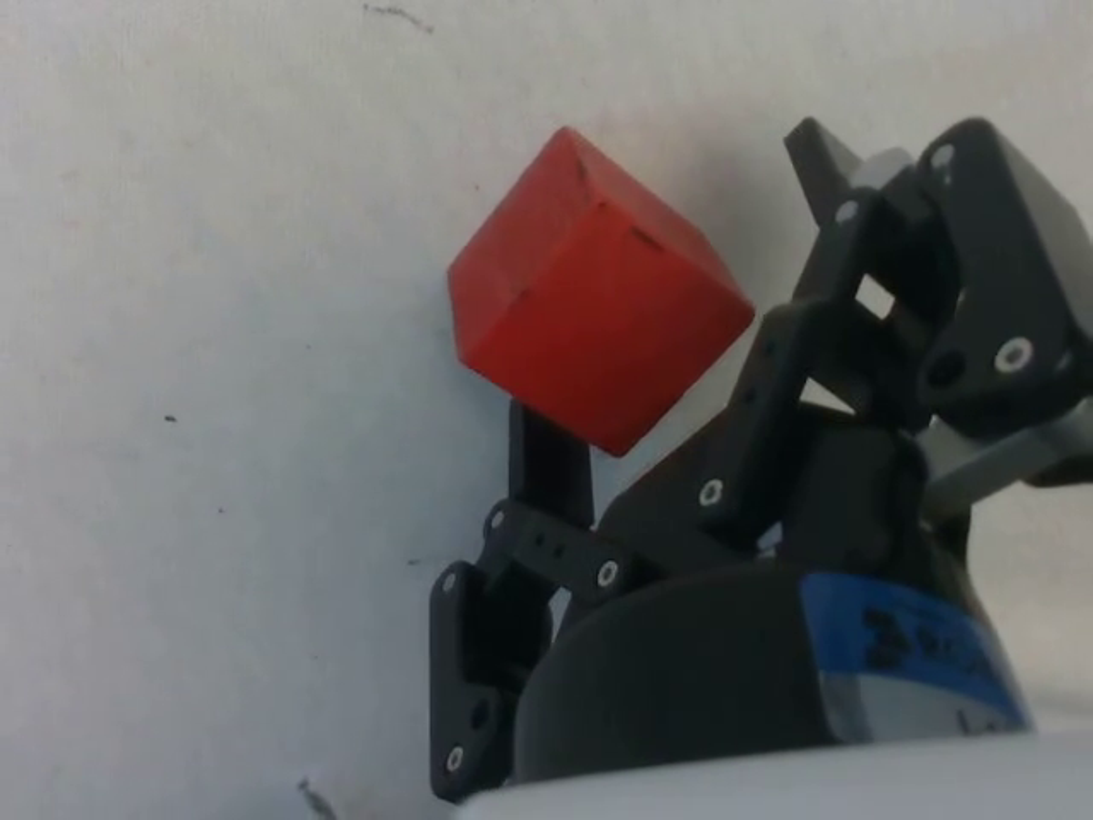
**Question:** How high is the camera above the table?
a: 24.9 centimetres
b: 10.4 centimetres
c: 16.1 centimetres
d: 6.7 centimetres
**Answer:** a: 24.9 centimetres

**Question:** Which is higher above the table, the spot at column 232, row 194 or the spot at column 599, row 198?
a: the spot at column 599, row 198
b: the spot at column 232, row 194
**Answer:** a: the spot at column 599, row 198

